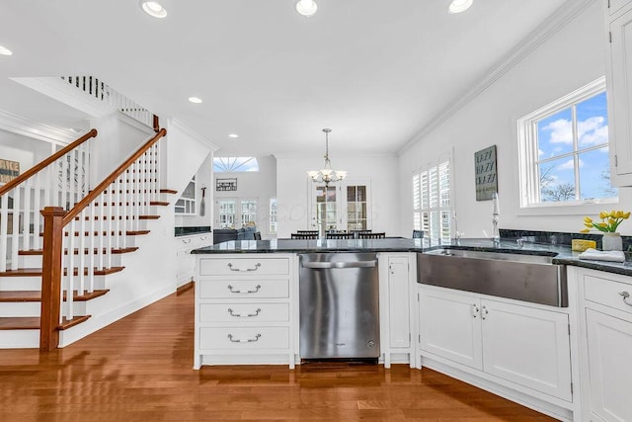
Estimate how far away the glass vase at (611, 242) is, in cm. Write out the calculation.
Edge pixels: (602, 241), (622, 241)
True span ≈ 11.2 cm
Apparent span = 622 − 602 = 20 px
Focal length ≈ 300 px
Distance from the camera = focal length × true span / apparent span = 300 × 11.2 / 20 = 168.0 cm
